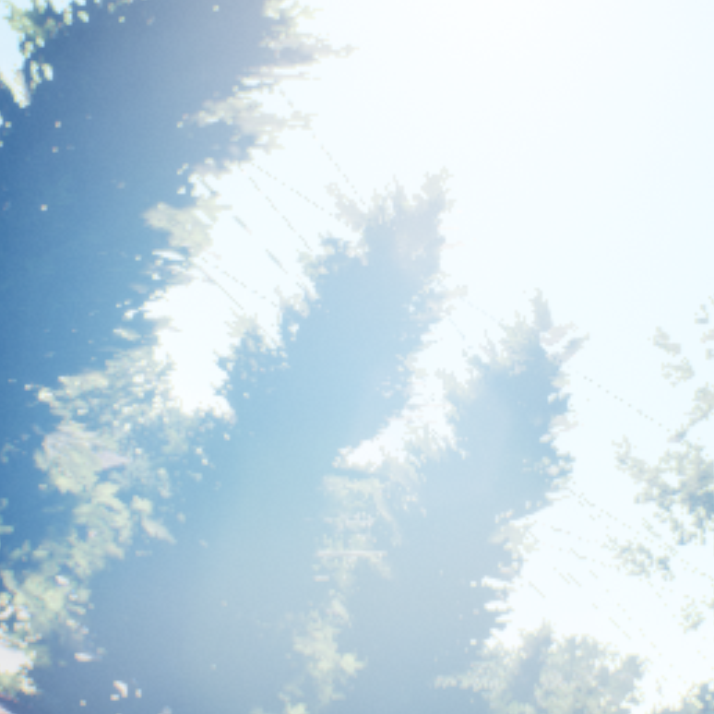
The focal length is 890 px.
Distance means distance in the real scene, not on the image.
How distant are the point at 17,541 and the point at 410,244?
8.80 meters

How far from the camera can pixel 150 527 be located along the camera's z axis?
558 inches

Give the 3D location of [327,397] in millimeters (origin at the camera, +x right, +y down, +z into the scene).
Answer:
(-392, 598, 14289)

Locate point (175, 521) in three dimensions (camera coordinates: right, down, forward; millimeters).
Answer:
(-2623, 2412, 13662)

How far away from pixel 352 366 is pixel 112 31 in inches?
263

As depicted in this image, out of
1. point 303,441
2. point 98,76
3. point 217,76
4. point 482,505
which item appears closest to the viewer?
point 98,76

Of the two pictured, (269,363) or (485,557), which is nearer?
(269,363)

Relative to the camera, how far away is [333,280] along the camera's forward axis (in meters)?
15.1

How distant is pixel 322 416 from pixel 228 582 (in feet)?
9.48

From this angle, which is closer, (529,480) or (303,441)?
(303,441)

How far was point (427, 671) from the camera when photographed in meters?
17.6

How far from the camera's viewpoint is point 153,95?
34.0 ft

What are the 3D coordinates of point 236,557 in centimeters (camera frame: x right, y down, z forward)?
(-180, 309, 1423)

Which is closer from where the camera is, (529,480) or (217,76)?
(217,76)

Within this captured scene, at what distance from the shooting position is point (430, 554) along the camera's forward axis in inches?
710

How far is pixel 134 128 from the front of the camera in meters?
11.0

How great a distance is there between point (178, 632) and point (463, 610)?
6717 millimetres

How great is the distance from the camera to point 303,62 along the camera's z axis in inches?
502

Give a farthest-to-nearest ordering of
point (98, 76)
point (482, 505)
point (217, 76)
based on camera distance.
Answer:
point (482, 505) → point (217, 76) → point (98, 76)

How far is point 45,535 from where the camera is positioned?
9.66 meters

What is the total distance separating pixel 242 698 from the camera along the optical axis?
12.9 m

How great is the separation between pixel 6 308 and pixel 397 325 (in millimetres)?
5950

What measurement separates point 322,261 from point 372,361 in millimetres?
1996
